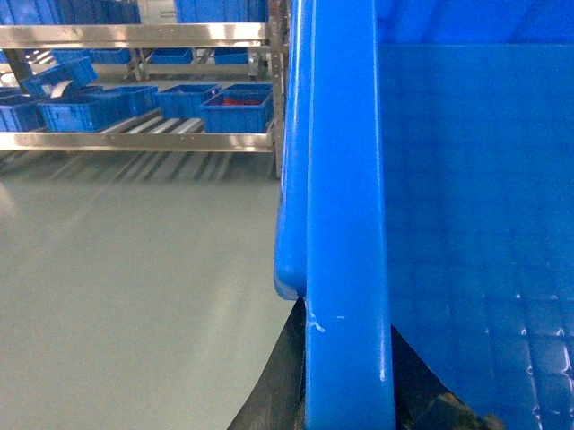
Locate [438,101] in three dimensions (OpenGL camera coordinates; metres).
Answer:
(0.101, 0.087, -0.258)

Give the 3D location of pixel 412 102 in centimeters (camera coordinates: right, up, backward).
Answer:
(8.3, 8.7, -26.0)

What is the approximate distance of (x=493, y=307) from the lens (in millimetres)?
216

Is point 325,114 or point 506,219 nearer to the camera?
point 325,114

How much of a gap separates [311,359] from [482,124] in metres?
0.248

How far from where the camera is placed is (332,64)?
0.080 meters

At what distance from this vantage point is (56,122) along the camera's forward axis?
204.9 centimetres

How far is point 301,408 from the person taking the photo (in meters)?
0.074

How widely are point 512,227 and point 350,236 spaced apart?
20.7 cm

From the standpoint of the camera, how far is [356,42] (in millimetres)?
81

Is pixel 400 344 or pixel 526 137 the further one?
pixel 526 137

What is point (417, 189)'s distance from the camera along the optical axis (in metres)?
0.243

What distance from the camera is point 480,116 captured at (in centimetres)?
25.5

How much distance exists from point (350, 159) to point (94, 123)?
2.331 meters

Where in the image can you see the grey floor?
[135,296]

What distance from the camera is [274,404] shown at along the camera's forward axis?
0.065 m

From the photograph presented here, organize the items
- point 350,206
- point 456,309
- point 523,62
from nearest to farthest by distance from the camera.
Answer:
1. point 350,206
2. point 456,309
3. point 523,62
